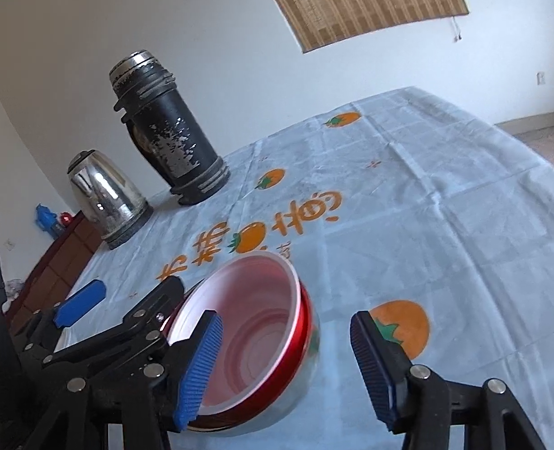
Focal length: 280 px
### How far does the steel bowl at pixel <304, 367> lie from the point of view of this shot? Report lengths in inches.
around 5.1 in

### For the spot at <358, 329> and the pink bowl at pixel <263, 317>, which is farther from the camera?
the pink bowl at pixel <263, 317>

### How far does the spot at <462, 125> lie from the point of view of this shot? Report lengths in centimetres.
around 33.5 cm

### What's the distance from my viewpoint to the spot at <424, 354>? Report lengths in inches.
around 5.9 in

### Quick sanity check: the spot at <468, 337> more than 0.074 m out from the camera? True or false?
true

